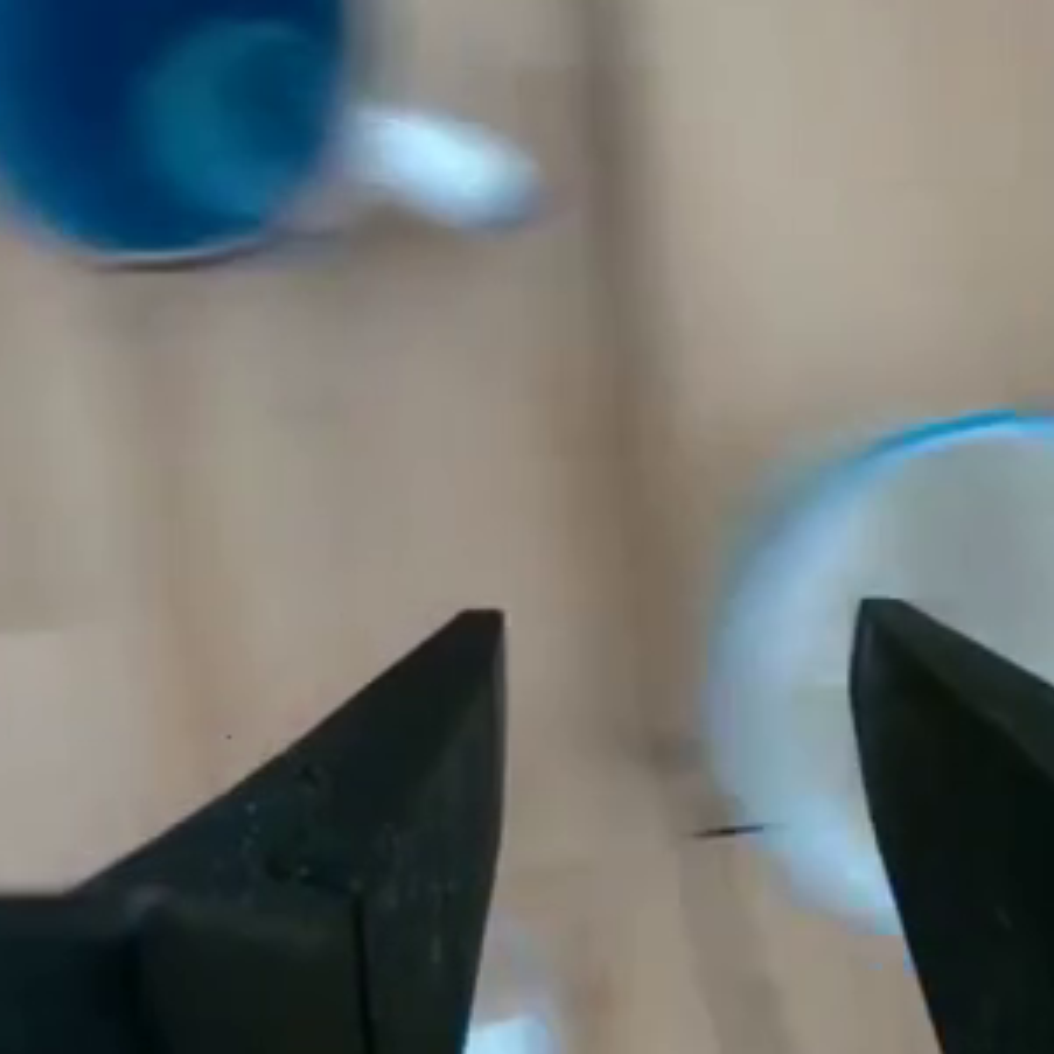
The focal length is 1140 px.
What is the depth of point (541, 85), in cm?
30.6
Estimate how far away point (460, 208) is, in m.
0.252
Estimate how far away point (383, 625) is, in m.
0.325
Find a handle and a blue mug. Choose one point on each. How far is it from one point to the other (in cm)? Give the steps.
Handle: pixel (446, 169), depth ~ 24.0 cm
Blue mug: pixel (152, 33), depth ~ 23.5 cm
Offset in the image plane ~ 6.6 cm
Depth offset = 24.0 - 23.5 = 0.5 cm
Total distance = sqrt(offset in the image plane**2 + depth offset**2) = sqrt(6.6**2 + 0.5**2) = 6.6 cm
